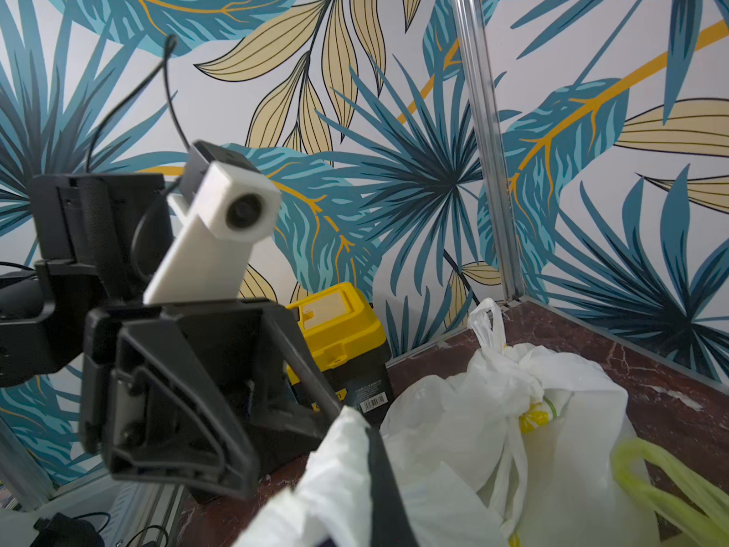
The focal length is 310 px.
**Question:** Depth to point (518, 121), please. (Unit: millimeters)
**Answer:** 557

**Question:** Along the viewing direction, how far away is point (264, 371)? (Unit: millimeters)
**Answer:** 185

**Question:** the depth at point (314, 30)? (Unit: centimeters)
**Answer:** 50.5

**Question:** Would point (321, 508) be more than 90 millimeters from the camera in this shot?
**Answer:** No

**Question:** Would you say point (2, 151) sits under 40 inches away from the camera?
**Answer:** Yes

